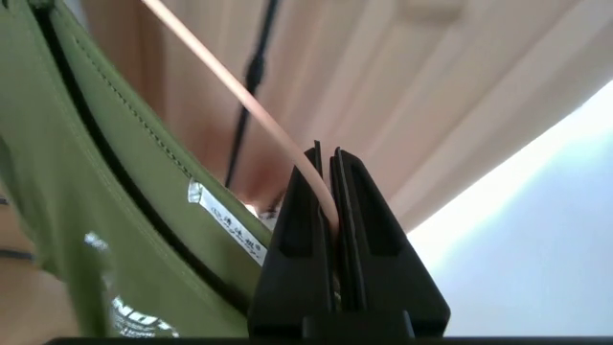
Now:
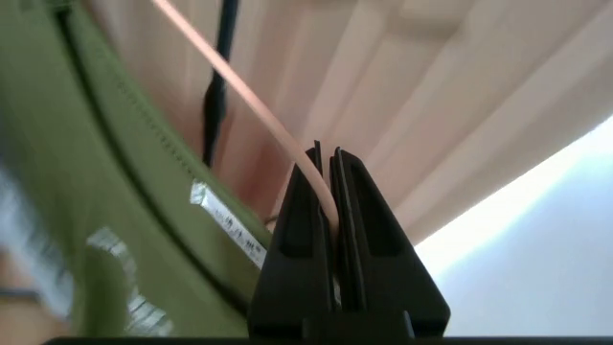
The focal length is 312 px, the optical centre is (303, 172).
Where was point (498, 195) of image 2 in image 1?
[491, 176]
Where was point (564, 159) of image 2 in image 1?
[550, 140]
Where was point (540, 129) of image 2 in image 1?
[529, 112]
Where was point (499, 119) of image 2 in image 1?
[492, 101]
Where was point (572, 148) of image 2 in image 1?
[557, 130]
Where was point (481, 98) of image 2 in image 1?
[476, 81]
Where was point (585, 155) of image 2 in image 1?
[568, 136]
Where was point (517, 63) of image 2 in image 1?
[508, 49]
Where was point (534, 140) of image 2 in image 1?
[524, 122]
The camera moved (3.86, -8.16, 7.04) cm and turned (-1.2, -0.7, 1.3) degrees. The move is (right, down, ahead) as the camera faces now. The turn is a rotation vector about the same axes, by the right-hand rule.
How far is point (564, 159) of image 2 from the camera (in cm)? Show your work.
Match in image 1: (550, 140)
Lens distortion: small
With the camera's turn undone = (550, 140) rotated by (1.2, 0.7, -1.3) degrees = (556, 127)
Disparity in y = 127 - 159 = -32 px
Pixels from centre = 127 - 172 = -45 px
Depth = (focal length * move down - pixels from centre * move ahead) / disparity = (312 * (-8.16) - (-45) * 7.04) / (-32) = (-2545.92 - (-316.8)) / (-32) = -2229.12 / (-32) = 69.7 cm
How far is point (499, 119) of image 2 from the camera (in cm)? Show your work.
Match in image 1: (492, 101)
Lens distortion: small
With the camera's turn undone = (492, 101) rotated by (1.2, 0.7, -1.3) degrees = (496, 89)
Disparity in y = 89 - 119 = -30 px
Pixels from centre = 89 - 172 = -83 px
Depth = (focal length * move down - pixels from centre * move ahead) / disparity = (312 * (-8.16) - (-83) * 7.04) / (-30) = (-2545.92 - (-584.32)) / (-30) = -1961.6 / (-30) = 65.4 cm
